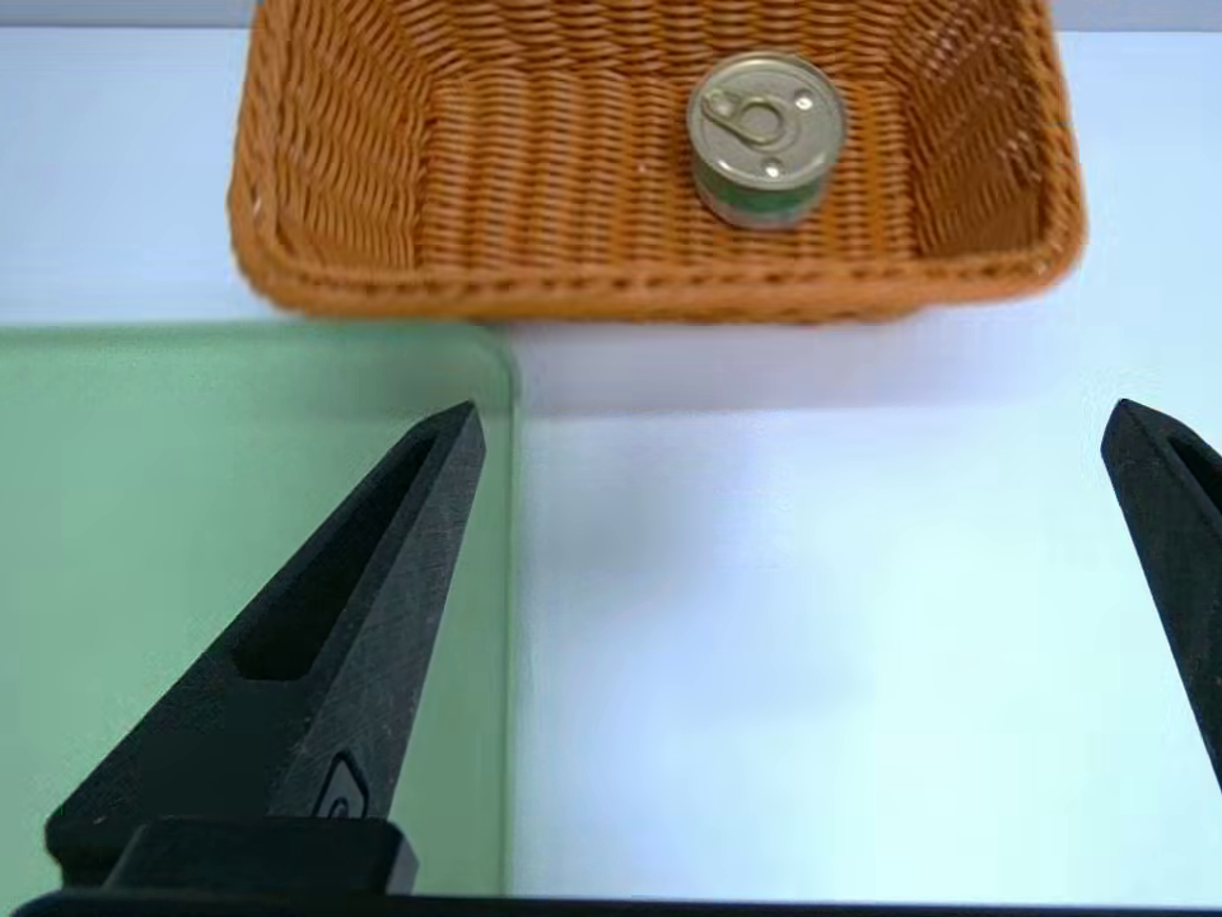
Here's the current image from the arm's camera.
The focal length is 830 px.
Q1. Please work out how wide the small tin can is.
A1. 0.064 metres

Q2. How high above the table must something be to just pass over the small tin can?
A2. 0.044 metres

